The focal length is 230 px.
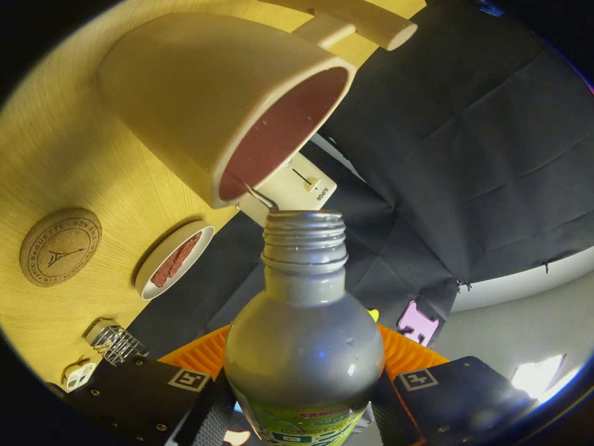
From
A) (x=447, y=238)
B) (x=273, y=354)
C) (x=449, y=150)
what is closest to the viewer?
(x=273, y=354)

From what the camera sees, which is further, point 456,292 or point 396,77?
point 456,292

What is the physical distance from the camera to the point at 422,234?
1.090 meters

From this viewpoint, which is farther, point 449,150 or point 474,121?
point 449,150

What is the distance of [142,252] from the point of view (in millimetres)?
283

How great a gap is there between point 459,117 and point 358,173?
0.571 m

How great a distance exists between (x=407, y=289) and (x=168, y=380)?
113.4 cm

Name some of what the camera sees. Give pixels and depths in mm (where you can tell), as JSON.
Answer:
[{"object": "small white dish", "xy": [174, 259]}, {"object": "beige cup", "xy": [197, 89]}, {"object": "beige mug", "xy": [337, 11]}, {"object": "wooden table", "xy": [58, 145]}, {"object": "grey bottle", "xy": [303, 333], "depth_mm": 68}, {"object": "black cloth wall", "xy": [476, 145], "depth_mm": 666}]

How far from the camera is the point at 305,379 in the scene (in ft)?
0.195

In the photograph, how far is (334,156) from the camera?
1023 millimetres

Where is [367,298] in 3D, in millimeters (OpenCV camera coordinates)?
(286, 351, 851)

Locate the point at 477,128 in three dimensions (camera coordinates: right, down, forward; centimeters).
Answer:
(70.7, -44.0, 61.2)

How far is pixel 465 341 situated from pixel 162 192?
3.197 meters

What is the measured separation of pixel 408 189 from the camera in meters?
0.958

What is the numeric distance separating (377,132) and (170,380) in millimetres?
1000

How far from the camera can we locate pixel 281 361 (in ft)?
0.207

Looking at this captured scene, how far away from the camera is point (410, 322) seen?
36.61 inches

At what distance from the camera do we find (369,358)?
0.225ft
